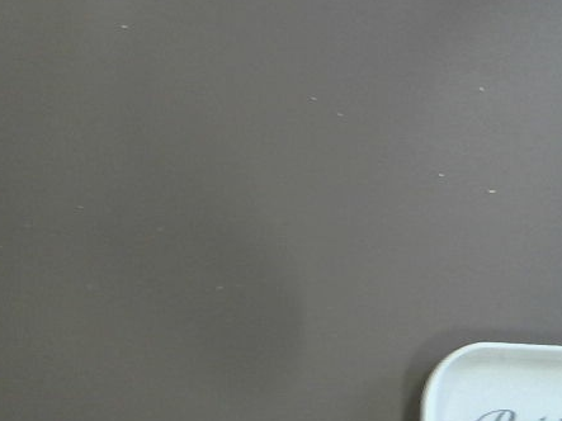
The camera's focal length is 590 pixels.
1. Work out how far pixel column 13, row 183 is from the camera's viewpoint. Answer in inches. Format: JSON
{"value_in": 12.2}
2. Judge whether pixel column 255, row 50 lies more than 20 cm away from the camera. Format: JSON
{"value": true}
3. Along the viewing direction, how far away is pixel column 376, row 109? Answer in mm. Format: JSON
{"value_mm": 335}
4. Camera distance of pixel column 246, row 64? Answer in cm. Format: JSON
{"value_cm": 33.4}
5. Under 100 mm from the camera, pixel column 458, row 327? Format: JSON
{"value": false}
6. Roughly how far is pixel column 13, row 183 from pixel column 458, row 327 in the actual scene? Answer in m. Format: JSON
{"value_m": 0.244}
